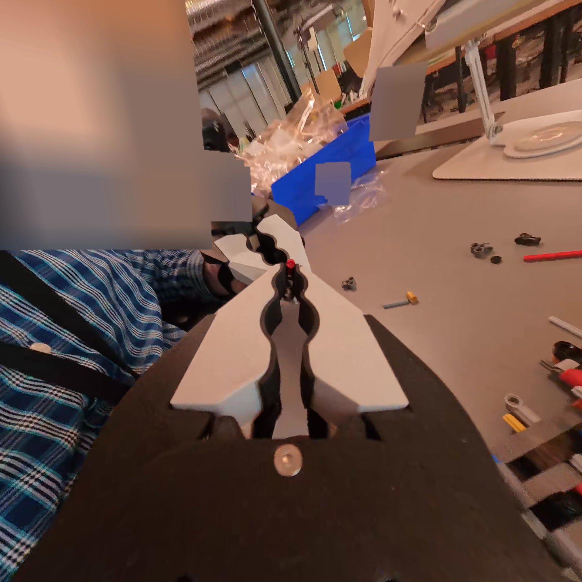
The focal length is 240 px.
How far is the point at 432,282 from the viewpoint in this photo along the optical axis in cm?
24.0

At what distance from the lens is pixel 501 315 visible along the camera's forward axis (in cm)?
18.5

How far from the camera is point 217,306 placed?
0.395m

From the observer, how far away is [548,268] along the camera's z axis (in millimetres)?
194

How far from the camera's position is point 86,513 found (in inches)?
1.78

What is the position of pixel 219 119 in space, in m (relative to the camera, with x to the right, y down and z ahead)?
(-0.058, -0.138, 0.198)

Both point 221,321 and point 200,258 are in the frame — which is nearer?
point 221,321

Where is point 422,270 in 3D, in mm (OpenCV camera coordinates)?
(139, -22, 258)

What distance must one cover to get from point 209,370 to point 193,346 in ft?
0.040

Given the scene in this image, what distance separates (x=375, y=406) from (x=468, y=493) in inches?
0.88

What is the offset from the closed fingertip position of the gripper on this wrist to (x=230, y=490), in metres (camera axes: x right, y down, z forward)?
(-0.012, 0.052, -0.107)

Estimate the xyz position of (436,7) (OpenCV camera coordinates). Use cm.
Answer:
(15.7, -30.6, 26.3)

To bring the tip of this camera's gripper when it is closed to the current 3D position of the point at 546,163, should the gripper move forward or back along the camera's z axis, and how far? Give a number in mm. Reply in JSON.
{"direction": "forward", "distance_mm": 130}

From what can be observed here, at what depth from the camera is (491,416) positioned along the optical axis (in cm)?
14.5

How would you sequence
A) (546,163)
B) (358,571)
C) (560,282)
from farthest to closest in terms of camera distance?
(546,163) > (560,282) > (358,571)

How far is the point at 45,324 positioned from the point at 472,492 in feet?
0.779

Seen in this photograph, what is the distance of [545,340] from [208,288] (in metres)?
0.325

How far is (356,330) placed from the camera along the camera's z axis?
0.087 meters

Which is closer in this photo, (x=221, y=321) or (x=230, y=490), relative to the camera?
(x=230, y=490)

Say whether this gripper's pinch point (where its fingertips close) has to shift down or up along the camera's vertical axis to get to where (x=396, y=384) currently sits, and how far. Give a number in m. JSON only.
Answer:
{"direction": "down", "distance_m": 0.041}

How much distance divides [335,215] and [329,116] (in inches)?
9.75

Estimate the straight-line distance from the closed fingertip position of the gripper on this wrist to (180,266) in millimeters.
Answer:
254

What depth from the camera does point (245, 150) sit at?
1.931ft

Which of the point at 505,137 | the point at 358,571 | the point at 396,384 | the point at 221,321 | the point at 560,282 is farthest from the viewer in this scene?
the point at 505,137

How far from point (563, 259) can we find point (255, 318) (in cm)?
25.4

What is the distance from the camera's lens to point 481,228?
0.856 ft

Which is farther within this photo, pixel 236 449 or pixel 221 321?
pixel 221 321
